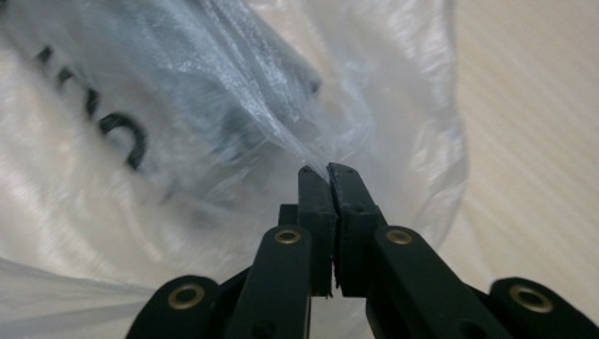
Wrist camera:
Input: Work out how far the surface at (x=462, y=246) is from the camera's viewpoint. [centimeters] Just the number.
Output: 17.4
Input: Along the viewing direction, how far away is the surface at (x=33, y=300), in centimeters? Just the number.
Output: 12.0
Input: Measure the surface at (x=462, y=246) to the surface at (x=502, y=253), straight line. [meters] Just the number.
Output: 0.025
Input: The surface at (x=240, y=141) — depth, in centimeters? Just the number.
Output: 15.1
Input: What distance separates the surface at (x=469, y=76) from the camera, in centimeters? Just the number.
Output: 19.9
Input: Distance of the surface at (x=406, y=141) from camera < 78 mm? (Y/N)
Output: N
